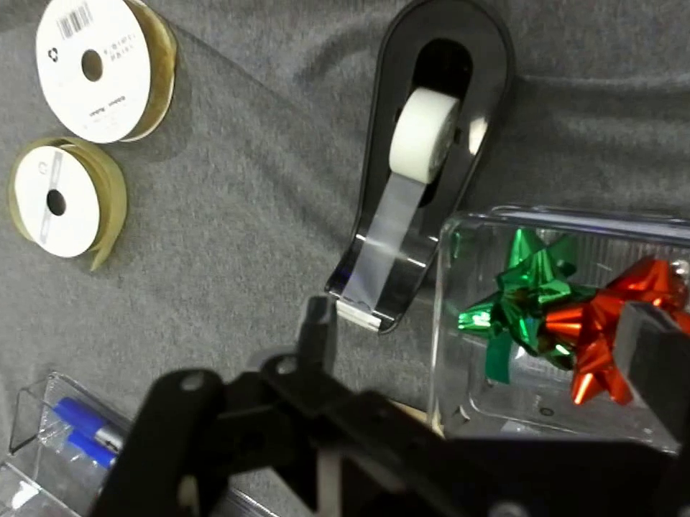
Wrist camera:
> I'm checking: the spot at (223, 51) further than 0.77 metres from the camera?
no
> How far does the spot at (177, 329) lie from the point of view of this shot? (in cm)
41.9 centimetres
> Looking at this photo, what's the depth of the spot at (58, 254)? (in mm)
421 millimetres
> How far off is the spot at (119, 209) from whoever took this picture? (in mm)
407 millimetres
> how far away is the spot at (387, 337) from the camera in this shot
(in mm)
346 millimetres
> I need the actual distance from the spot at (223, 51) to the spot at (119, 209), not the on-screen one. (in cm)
14.5 centimetres
